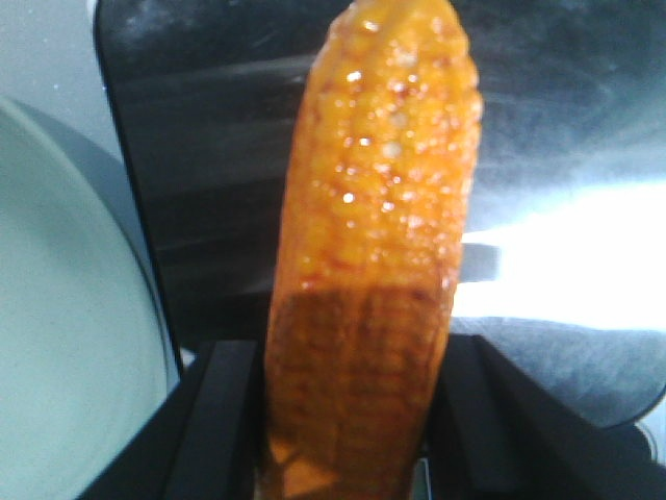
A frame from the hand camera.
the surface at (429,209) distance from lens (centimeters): 9.2
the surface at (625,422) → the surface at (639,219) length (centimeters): 6.0
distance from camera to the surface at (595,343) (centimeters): 14.2
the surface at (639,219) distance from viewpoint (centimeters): 13.3
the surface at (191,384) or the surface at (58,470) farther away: surface at (58,470)
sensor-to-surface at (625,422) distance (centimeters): 14.9
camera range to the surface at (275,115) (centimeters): 12.5
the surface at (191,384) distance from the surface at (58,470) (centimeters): 12.6
